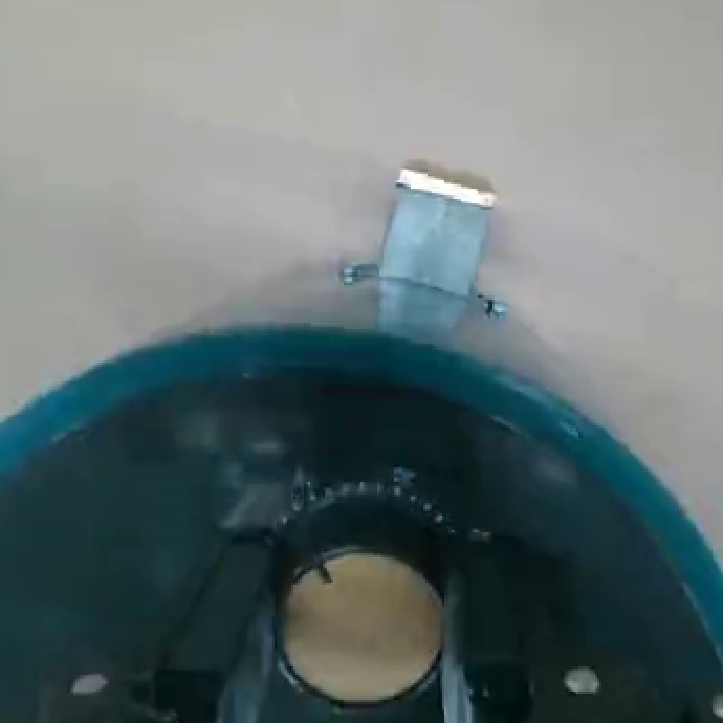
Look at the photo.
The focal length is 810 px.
Q: Teleop here, how wide is the round gold-tan knob so I can set the jaws, in cm? Round it.
A: 3 cm
Q: How far is the round gold-tan knob from where the picture was taken, in cm? Round it.
A: 15 cm
